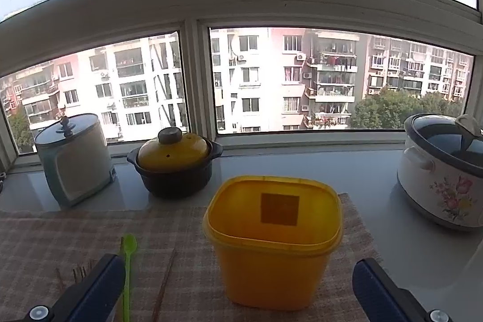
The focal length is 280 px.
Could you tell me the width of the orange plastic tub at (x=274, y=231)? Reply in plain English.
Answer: Side to side, the width of the orange plastic tub at (x=274, y=231) is about 0.124 metres.
